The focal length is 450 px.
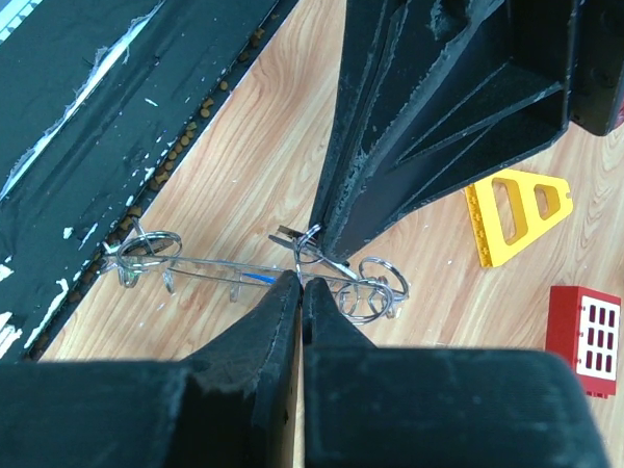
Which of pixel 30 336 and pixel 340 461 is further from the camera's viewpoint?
pixel 30 336

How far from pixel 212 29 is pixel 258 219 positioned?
148 mm

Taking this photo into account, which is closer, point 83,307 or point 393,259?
point 83,307

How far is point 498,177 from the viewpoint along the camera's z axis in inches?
16.45

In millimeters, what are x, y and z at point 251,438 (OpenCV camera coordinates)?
(-7, 25, 55)

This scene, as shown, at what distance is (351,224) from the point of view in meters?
0.13

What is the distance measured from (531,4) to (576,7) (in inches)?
0.40

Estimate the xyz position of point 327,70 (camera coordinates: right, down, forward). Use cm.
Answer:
(1.3, -13.7, 37.2)

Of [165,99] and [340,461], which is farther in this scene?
[165,99]

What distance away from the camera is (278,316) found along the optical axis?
105 mm

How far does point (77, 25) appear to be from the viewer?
0.30 meters

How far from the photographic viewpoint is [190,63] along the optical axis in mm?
328

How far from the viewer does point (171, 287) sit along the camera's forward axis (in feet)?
1.01

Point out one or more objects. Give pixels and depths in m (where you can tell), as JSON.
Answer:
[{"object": "yellow triangular block", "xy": [514, 215], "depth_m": 0.436}, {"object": "red window block", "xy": [587, 339]}]

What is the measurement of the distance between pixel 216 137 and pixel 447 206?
0.21 meters

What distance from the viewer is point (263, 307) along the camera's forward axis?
113mm

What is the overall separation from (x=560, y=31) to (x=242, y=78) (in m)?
0.28

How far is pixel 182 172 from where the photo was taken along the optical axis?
1.048 feet
